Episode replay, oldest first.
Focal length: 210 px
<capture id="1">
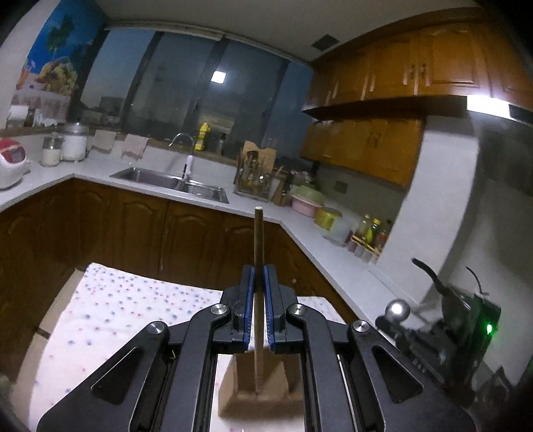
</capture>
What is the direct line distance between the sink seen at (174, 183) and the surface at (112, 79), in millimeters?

~1337 mm.

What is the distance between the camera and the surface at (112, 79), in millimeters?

~1249 mm.

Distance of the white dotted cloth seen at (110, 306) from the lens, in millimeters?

~354 mm.

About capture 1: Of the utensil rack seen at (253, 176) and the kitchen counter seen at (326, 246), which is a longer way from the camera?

The utensil rack.

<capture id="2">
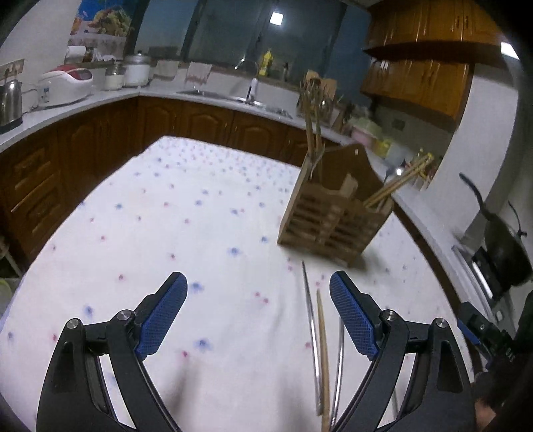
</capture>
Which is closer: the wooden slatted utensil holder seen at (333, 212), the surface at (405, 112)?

The wooden slatted utensil holder seen at (333, 212).

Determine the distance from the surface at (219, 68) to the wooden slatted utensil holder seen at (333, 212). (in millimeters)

~1757 mm.

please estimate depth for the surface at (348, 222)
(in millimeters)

~284 mm.

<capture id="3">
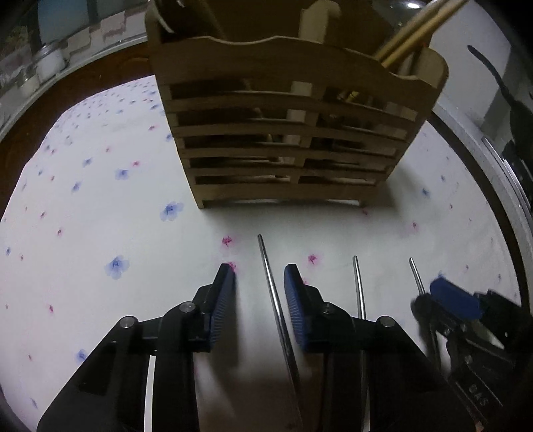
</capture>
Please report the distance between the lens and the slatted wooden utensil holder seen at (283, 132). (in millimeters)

~98 mm.

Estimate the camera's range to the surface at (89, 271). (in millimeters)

~115 mm.

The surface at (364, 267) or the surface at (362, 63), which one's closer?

The surface at (362, 63).

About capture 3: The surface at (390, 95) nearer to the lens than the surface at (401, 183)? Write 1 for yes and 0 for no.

1

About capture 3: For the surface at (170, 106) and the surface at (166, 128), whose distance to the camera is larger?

The surface at (166, 128).

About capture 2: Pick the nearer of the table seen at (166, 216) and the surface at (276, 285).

The surface at (276, 285).

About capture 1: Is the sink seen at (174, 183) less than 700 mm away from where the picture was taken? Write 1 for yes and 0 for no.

0

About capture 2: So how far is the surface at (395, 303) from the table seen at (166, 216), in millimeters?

~413 mm.

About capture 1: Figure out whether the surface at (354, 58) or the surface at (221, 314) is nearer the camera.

The surface at (221, 314).

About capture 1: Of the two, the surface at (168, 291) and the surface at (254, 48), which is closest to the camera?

The surface at (168, 291).

